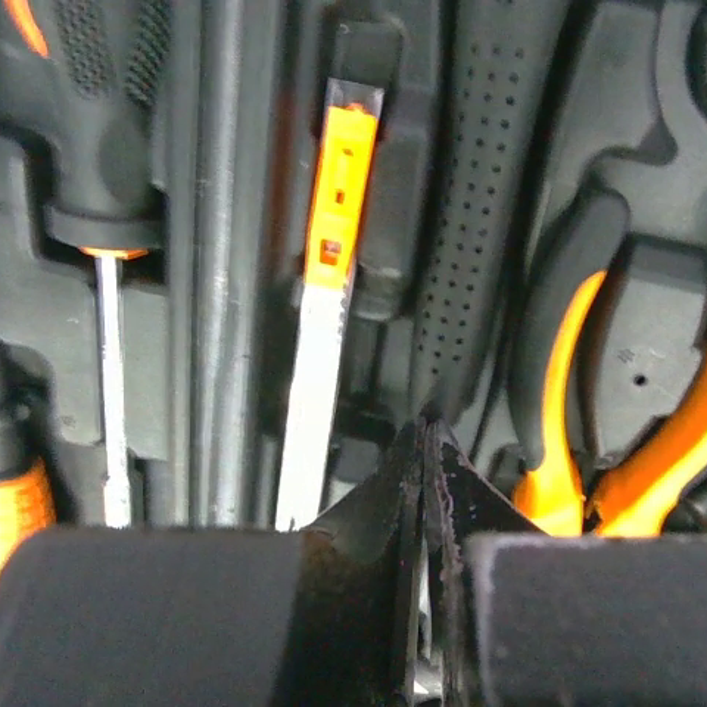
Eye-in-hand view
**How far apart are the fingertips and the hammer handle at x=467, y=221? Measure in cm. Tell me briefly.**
roughly 6cm

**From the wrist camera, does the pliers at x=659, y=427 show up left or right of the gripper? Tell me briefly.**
Confirmed: right.

